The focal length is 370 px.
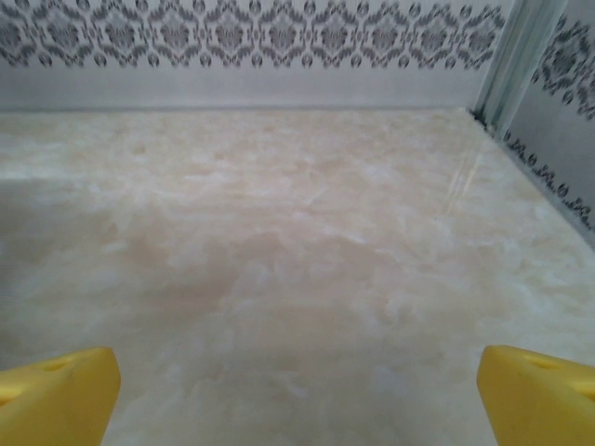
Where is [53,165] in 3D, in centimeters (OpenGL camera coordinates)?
(-22.2, 5.6, -32.9)

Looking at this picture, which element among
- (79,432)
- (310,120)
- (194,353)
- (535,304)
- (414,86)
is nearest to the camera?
(79,432)

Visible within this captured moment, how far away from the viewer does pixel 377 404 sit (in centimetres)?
18.7

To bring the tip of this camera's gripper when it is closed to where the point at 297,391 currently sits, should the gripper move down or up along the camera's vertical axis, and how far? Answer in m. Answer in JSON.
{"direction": "down", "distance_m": 0.051}

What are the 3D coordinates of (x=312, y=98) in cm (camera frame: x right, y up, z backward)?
(1.9, 16.4, -46.7)

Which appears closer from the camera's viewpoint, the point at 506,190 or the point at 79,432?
the point at 79,432

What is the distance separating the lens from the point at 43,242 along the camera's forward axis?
260mm

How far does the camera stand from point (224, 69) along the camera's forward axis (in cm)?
43.4

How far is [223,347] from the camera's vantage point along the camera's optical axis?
206mm

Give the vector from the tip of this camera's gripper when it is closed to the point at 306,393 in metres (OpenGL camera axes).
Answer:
(0.004, -0.052, -0.097)

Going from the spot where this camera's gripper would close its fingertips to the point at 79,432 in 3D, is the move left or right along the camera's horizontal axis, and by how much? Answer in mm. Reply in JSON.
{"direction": "left", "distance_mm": 48}

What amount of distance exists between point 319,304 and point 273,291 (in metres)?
0.031

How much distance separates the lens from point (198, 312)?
22.3 cm

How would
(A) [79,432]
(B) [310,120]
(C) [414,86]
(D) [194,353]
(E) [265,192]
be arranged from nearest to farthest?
(A) [79,432] < (D) [194,353] < (E) [265,192] < (B) [310,120] < (C) [414,86]

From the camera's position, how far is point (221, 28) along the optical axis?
0.404m

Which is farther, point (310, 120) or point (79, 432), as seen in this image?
point (310, 120)

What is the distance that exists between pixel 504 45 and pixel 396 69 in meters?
0.128

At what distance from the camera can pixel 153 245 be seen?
0.262m

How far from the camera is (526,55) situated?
422 millimetres

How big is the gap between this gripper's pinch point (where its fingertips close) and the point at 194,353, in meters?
0.129

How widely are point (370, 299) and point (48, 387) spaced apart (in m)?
0.191

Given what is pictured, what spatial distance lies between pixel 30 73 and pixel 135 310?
36.5 cm

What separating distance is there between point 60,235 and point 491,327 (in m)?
0.301

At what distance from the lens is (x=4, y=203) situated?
0.947ft

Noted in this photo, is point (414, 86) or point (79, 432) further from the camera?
point (414, 86)

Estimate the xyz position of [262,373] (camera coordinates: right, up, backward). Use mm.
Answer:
(-19, -79, -197)

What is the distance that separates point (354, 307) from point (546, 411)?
0.530 ft
